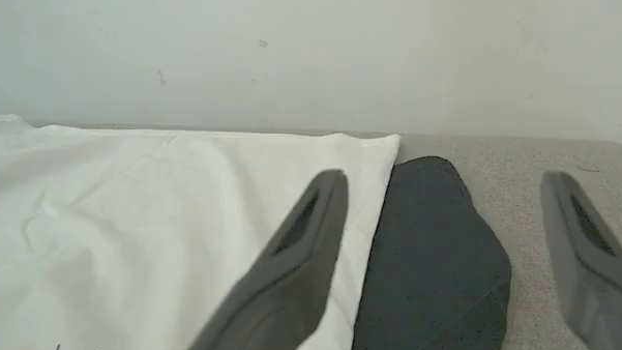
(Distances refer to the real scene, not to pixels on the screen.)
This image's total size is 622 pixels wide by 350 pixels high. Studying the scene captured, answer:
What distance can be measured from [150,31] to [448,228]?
0.450 metres

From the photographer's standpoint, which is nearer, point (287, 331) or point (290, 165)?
point (287, 331)

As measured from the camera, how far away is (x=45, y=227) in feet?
1.257

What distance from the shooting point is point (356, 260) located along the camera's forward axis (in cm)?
32.6

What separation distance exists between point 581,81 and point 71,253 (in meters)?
0.522

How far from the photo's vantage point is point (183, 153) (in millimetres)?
467

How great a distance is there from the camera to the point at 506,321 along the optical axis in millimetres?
278

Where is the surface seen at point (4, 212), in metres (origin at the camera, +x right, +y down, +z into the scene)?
(-0.198, 0.023, 0.401)

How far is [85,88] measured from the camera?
701 millimetres

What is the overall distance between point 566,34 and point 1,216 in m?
0.535

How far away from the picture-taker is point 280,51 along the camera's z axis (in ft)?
2.024

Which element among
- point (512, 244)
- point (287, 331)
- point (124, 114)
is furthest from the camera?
point (124, 114)

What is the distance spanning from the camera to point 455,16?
545 mm

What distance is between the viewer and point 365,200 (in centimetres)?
38.3

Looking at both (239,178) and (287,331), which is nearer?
(287,331)

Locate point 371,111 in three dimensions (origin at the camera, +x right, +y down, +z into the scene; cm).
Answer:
(7.2, -7.8, 63.7)

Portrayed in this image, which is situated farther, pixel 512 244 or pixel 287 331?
pixel 512 244

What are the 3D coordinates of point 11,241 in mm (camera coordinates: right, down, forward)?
(-180, 39, 373)

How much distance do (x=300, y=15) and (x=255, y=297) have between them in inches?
21.16

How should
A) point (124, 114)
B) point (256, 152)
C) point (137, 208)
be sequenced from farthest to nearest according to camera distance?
point (124, 114), point (256, 152), point (137, 208)

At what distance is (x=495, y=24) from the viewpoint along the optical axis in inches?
21.27

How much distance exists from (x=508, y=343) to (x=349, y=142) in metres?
0.246

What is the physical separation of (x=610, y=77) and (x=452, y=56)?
0.639 ft
